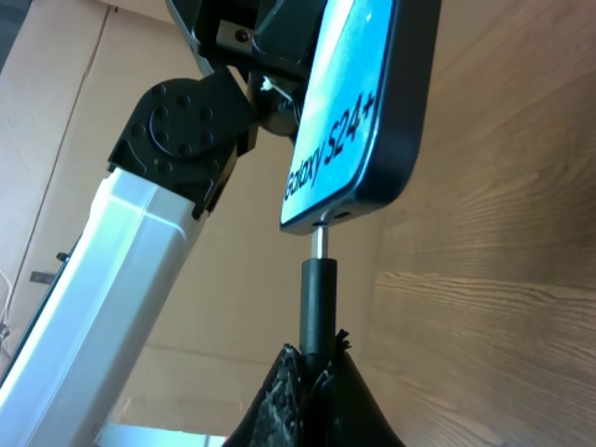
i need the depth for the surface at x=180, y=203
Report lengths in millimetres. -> Around 231 mm.
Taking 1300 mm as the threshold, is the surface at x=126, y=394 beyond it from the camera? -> no
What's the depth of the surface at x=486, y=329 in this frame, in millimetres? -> I'd estimate 461 mm.
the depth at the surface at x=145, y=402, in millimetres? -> The depth is 813 mm.
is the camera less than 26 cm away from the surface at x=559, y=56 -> no
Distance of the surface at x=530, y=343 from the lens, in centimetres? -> 38.6 cm or so.
